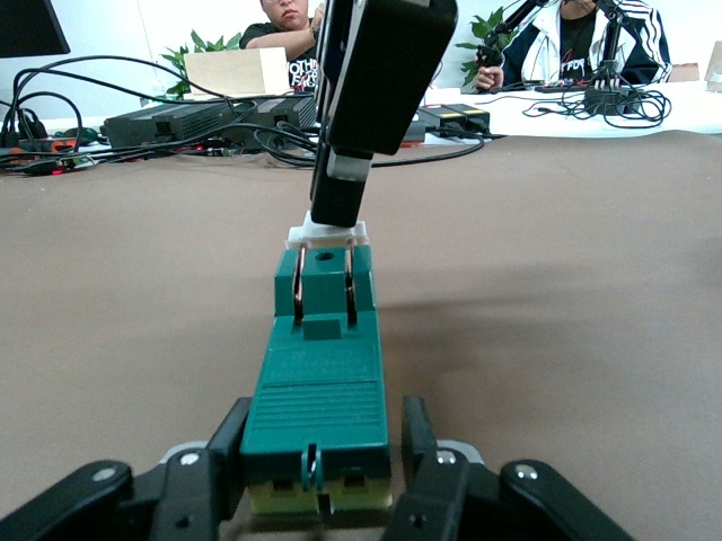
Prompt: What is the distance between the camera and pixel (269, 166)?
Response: 54.7 centimeters

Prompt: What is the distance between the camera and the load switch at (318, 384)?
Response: 14.6 centimeters

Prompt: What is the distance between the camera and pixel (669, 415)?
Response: 16.3 centimeters

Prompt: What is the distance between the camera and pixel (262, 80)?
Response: 101.2 centimeters

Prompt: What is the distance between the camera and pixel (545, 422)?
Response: 16.4 centimeters

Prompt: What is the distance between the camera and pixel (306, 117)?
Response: 68.6 centimeters

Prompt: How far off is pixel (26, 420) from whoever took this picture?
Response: 18.1 centimeters

